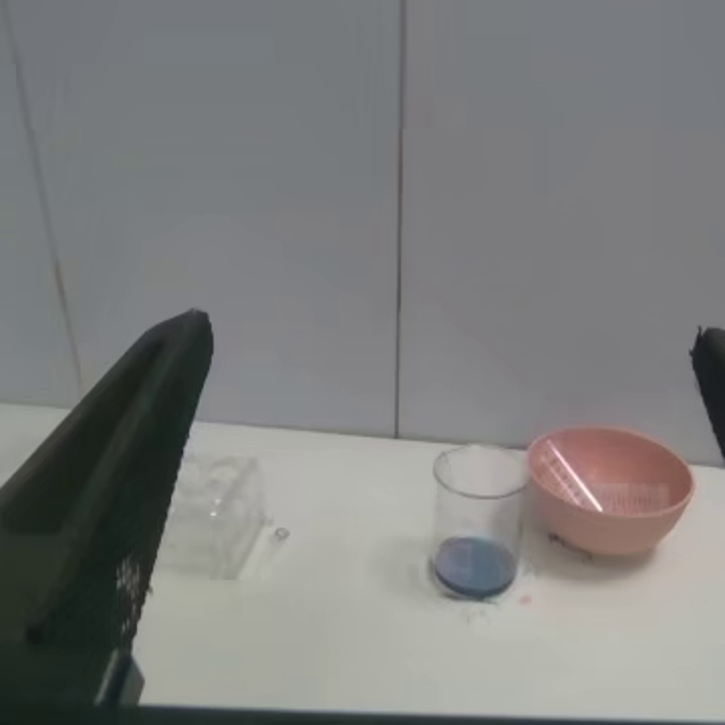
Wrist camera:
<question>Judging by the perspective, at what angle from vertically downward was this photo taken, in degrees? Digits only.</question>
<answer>66</answer>
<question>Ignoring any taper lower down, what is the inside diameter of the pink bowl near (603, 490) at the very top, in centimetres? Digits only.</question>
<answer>14.4</answer>
